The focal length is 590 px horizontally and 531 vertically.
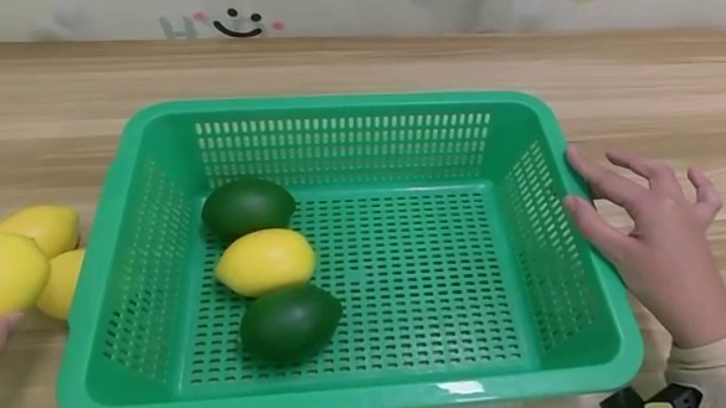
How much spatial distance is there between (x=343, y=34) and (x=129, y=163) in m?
0.35

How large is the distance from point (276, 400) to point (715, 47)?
2.275 ft

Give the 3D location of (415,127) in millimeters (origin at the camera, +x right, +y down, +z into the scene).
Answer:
(49, -78, 546)

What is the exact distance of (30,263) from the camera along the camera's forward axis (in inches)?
15.69

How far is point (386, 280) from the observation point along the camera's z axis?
508mm

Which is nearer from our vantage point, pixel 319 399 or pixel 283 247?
pixel 319 399

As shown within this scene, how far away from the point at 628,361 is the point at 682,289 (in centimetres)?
6.2

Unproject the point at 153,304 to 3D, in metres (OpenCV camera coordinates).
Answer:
(-0.150, 0.078, 0.451)

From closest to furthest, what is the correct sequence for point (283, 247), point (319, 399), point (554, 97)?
point (319, 399) < point (283, 247) < point (554, 97)

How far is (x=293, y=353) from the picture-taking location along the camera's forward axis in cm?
45.4

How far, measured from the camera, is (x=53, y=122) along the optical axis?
2.006 feet

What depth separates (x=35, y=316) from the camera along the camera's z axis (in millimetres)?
479

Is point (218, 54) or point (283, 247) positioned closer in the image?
point (283, 247)

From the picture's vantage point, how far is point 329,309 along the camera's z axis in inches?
17.91

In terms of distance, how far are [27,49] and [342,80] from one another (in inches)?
14.26

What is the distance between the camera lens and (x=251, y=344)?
0.45m

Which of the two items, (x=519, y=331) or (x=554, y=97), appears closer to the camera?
(x=519, y=331)

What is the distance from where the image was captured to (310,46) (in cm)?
69.5

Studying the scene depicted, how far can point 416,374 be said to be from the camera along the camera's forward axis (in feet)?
1.53

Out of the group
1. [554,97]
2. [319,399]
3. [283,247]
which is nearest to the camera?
[319,399]

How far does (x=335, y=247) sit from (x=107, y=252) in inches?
7.30

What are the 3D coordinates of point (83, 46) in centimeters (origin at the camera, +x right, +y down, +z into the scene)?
(-32.4, -20.3, 68.5)

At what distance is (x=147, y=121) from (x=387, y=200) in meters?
0.22
